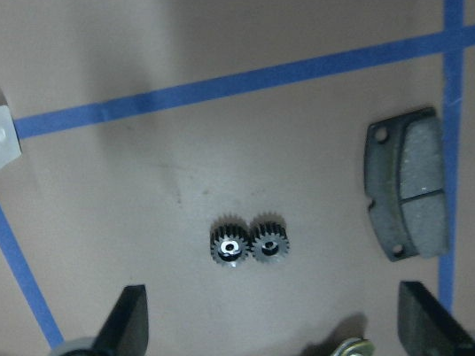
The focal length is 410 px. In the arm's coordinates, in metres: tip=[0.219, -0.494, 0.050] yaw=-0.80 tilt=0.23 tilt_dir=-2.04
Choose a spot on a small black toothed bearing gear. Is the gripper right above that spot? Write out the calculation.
Small black toothed bearing gear: at (229, 238)
Going straight down, the gripper lands at: (251, 208)
Gap right in the image ~ -0.013 m
Gap up in the image ~ -0.014 m
Image right, in the arm's axes = (cos(yaw), sin(yaw)) = (cos(-0.80), sin(-0.80)) = (0.697, -0.717)
Image up, in the arm's axes = (-sin(yaw), cos(yaw)) = (0.717, 0.697)
Move = gap right * image right + gap up * image up = -0.013 * (0.697, -0.717) + (-0.014) * (0.717, 0.697) = (-0.019, 0.000) m
Target = tip + move = (0.219, -0.494) + (-0.019, 0.000) = (0.200, -0.494) m
Length of the move = sqrt((-0.019)**2 + 0.000**2) = 0.019 m
Lined up (within 0.02 m)? 0.019 < 0.02, so yes
